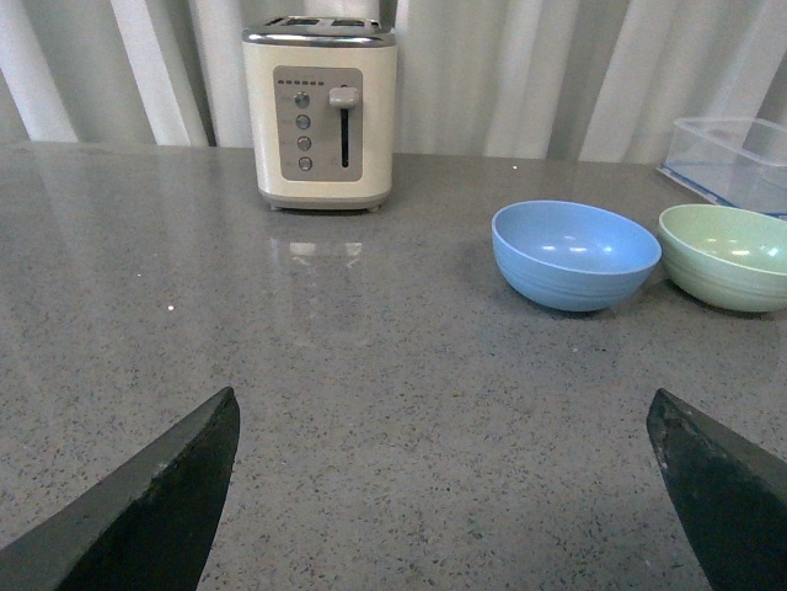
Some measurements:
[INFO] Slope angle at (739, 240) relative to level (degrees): 57
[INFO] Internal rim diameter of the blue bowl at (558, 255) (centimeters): 12.4
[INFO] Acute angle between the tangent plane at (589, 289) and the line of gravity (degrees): 16
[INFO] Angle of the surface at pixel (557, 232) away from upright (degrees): 22
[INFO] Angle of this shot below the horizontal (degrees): 32
